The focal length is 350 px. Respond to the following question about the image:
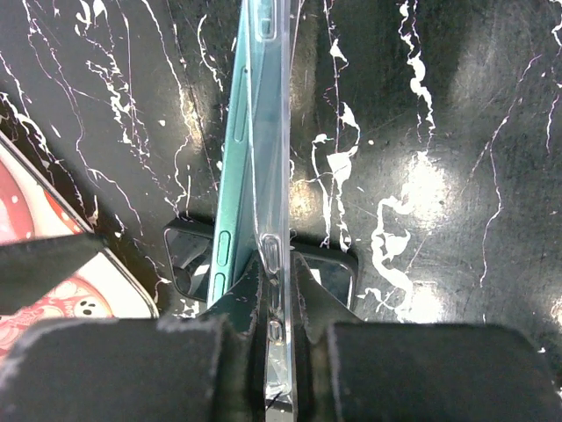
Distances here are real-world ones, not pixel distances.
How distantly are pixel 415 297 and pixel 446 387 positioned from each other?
219 mm

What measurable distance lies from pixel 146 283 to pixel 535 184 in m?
0.311

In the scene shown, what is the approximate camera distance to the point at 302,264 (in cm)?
13.0

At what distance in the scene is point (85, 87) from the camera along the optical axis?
0.770 feet

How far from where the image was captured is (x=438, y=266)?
215mm

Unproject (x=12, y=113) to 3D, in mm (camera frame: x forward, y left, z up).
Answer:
(270, 216, 80)

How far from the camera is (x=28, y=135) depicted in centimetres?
27.7

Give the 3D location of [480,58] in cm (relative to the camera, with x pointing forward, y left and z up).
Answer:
(15.6, -9.0, 7.1)

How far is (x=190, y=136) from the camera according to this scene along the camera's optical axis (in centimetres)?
22.7

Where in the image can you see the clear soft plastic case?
[271,105]

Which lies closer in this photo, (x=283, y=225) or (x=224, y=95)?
(x=283, y=225)

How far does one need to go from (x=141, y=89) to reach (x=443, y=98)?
0.593 feet

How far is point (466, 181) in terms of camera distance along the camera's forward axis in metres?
0.184

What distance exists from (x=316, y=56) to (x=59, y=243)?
0.152 meters

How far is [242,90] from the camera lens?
0.085 m

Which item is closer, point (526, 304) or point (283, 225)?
point (283, 225)

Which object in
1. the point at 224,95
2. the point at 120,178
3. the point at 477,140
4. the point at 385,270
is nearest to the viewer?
the point at 477,140

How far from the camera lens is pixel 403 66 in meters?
0.167
